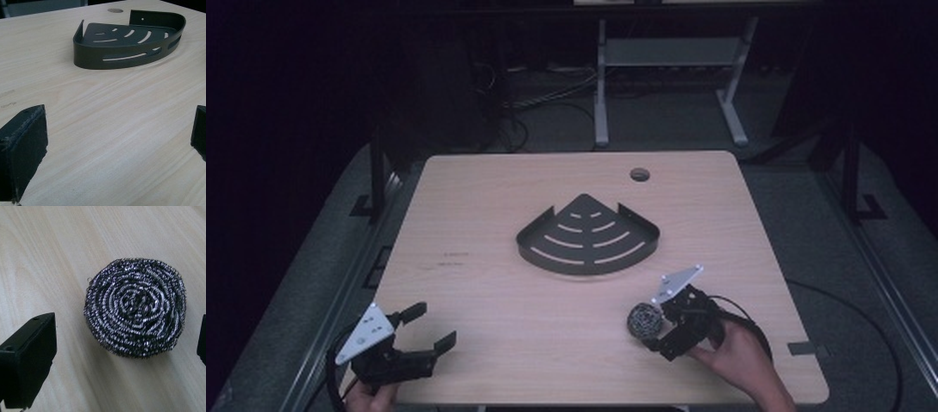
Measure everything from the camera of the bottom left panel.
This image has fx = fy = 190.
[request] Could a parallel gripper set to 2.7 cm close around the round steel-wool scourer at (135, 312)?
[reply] No
